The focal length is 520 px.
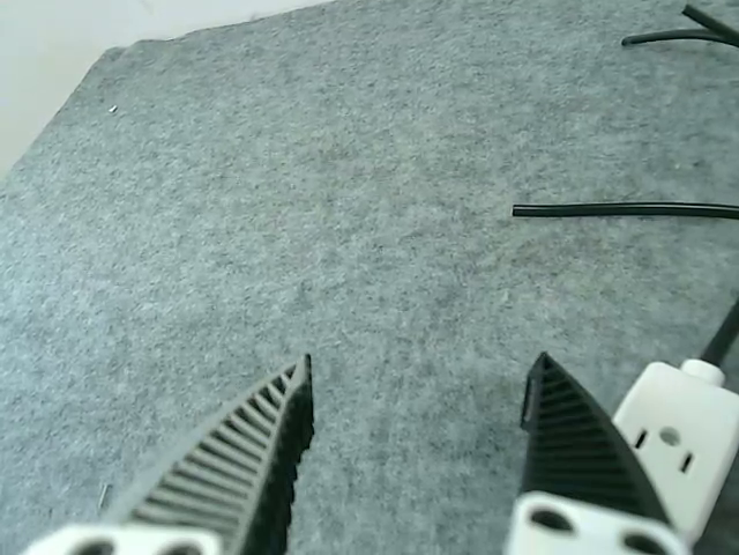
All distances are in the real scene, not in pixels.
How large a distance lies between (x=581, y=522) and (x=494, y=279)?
0.149m

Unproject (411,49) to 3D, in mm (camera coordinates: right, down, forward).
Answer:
(28, -144, 328)

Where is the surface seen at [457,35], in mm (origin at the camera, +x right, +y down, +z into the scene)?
(56, -149, 321)

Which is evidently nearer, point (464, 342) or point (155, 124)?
point (464, 342)

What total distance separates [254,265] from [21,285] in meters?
0.165

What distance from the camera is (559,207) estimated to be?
0.741ft

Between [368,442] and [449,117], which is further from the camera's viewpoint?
[449,117]

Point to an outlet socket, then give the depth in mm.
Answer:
[676, 434], 147 mm

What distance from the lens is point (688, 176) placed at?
0.215 m

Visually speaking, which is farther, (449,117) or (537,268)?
(449,117)

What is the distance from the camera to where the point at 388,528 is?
17.7 centimetres

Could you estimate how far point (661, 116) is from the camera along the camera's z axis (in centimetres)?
23.7

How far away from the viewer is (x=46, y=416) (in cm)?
25.5

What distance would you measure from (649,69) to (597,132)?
0.155 ft

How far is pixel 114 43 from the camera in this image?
0.504 m

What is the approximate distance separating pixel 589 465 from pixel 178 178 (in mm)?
304

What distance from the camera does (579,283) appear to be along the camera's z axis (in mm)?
204

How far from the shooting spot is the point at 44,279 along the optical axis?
12.49 inches
